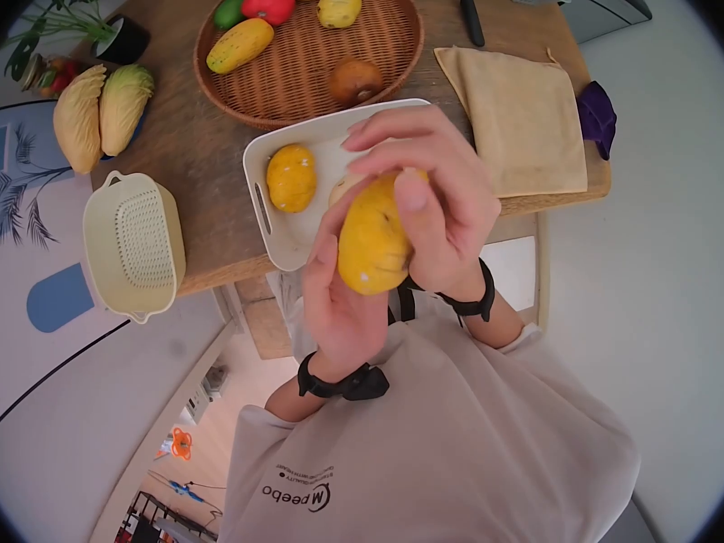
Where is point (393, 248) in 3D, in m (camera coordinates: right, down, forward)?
(0.019, -0.014, 0.166)

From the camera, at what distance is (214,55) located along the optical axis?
10.47 inches

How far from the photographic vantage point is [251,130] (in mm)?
364

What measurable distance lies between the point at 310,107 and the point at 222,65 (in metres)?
0.156

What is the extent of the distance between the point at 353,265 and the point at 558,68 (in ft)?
1.846

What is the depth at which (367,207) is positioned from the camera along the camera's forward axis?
0.159 metres

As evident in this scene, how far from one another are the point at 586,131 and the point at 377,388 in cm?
59.0

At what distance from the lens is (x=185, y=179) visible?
1.218 ft

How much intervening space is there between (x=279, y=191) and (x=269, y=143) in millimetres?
73

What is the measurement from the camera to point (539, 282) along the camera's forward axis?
4.278 feet

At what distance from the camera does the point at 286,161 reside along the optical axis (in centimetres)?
32.7

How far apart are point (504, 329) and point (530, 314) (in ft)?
4.283

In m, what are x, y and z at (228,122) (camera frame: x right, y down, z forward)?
(-0.210, -0.235, 0.355)

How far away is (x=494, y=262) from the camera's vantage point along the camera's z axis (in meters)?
1.349

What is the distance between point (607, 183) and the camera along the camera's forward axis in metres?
0.421

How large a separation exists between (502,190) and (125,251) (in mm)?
692

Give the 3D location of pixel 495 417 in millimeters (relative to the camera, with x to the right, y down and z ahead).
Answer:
(129, 140, 220)

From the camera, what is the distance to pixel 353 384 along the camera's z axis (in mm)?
288
